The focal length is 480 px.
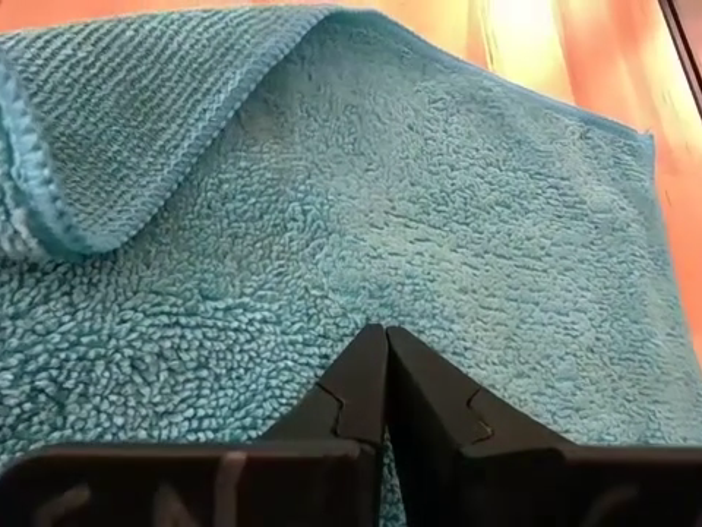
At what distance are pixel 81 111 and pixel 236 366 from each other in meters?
0.059

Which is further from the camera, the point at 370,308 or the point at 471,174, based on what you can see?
the point at 471,174

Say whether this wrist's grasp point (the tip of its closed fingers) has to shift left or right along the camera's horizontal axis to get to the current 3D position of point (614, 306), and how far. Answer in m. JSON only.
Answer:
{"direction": "right", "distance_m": 0.071}

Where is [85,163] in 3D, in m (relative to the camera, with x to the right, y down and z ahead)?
(-0.051, -0.019, 0.091)

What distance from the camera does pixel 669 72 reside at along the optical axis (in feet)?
0.707

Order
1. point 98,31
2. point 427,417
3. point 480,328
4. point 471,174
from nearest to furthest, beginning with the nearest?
point 427,417, point 98,31, point 480,328, point 471,174

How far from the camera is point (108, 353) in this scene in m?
0.084

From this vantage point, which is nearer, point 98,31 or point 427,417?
point 427,417

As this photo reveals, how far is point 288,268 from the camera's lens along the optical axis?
0.105 metres

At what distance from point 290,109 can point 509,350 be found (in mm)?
83

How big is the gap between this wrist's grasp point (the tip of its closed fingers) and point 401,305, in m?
0.011

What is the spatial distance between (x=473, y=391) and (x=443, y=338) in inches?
1.69

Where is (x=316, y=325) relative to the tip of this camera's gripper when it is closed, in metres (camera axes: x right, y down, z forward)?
(-0.017, -0.007, -0.007)

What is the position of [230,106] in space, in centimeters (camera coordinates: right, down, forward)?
(-2.7, -3.6, 10.8)

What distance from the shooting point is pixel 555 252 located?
144mm

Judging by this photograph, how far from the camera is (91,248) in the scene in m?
0.086

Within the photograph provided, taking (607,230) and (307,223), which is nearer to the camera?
(307,223)

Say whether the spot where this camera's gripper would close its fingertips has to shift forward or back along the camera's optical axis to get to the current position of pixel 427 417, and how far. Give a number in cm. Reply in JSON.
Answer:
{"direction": "back", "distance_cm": 4.1}

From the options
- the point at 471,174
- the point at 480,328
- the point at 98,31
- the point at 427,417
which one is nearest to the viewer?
the point at 427,417

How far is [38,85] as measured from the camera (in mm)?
90

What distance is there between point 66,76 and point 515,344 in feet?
0.387

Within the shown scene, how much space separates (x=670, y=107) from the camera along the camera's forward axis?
0.675 feet

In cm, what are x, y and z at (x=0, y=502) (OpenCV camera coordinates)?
(-2.6, 1.8, 3.4)

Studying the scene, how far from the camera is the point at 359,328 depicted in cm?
10.7

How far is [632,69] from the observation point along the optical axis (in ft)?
0.669

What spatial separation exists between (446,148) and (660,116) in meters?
0.120

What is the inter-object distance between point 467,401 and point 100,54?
9.7 cm
